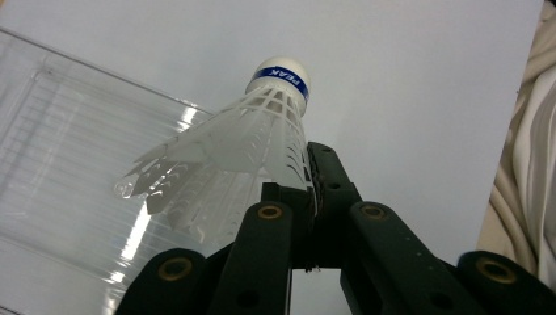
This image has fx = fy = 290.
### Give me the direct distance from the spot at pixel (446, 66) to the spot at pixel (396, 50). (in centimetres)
5 centimetres

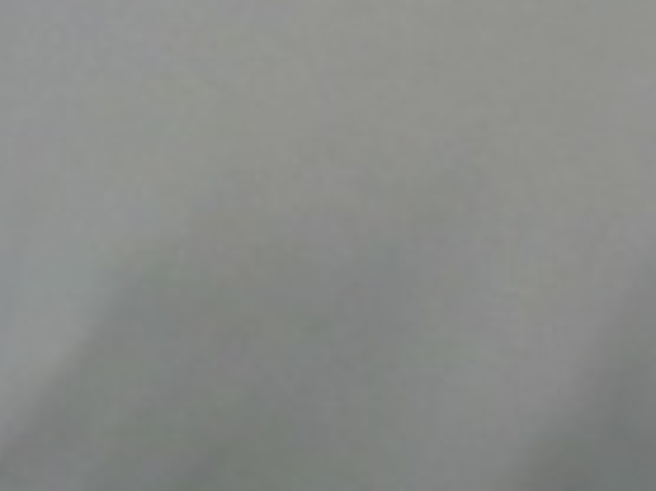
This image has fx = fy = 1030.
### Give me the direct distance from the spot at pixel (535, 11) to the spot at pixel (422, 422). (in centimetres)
11 centimetres

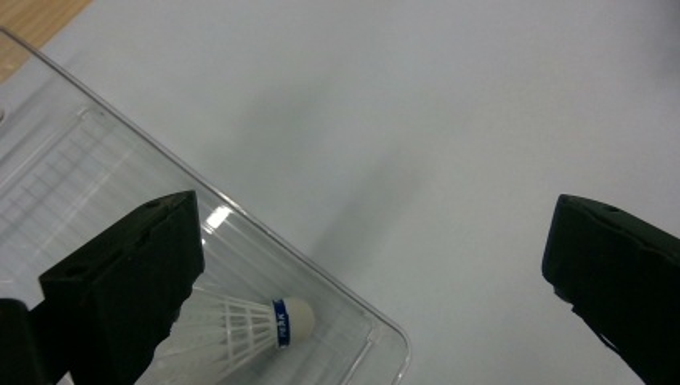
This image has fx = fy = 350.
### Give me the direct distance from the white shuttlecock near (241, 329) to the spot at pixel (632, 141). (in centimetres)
29 centimetres

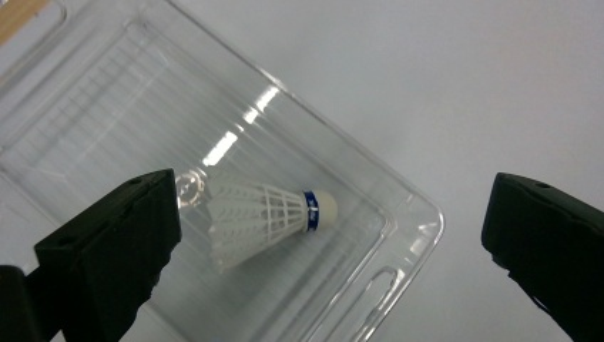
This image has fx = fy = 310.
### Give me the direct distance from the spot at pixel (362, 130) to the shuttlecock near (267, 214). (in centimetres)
10 centimetres

